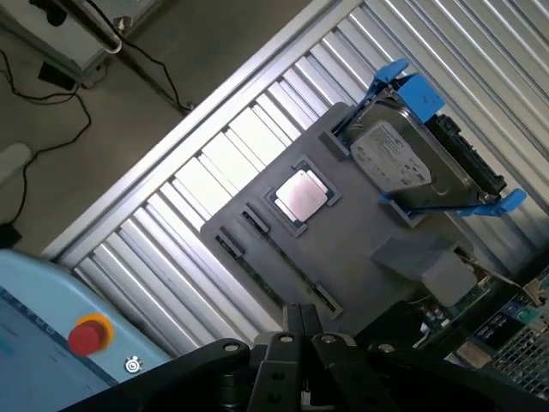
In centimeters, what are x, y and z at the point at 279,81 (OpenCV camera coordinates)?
(0.6, -14.0, 36.6)

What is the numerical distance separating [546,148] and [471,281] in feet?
0.826

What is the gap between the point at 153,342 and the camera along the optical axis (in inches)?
14.38

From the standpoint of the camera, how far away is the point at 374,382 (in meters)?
0.081

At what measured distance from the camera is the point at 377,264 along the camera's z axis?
1.168 feet

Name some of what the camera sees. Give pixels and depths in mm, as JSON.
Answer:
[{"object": "square silver processor", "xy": [300, 195], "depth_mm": 342}, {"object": "red emergency button", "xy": [85, 336], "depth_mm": 303}, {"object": "grey parts holder", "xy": [360, 250], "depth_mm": 356}, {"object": "ram", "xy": [288, 258], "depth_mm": 355}, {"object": "blue carrier", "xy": [412, 163], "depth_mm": 250}]

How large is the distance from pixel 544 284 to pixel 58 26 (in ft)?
4.464

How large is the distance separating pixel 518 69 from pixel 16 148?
4.778ft

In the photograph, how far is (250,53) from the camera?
3.857 ft

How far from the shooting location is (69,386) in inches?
12.94

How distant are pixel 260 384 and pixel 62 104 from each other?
143.2 centimetres

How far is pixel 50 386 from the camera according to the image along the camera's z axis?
1.078 ft

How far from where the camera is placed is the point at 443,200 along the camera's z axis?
254 mm

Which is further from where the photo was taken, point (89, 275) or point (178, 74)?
point (178, 74)

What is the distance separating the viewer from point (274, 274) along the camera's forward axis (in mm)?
357

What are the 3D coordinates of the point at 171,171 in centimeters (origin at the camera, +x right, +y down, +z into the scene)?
(-11.1, -4.2, 36.3)

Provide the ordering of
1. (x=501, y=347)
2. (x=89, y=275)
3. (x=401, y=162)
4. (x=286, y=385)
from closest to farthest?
(x=286, y=385), (x=401, y=162), (x=501, y=347), (x=89, y=275)

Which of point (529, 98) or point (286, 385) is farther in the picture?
point (529, 98)
